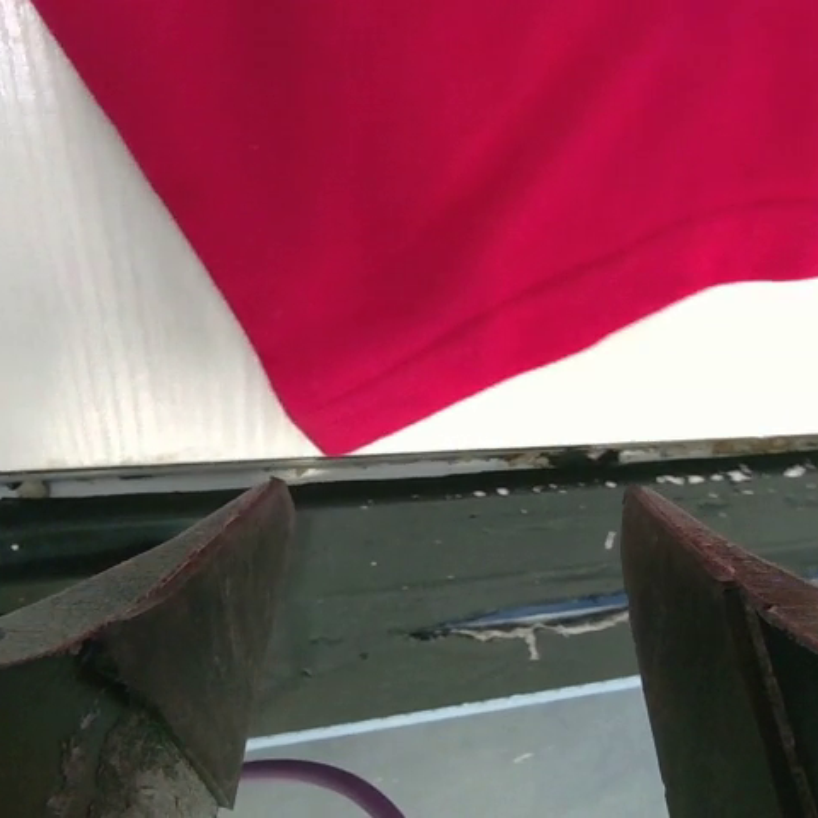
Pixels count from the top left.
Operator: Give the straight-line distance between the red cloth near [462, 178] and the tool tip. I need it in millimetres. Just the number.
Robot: 70
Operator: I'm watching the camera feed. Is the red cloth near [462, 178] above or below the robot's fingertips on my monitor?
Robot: above
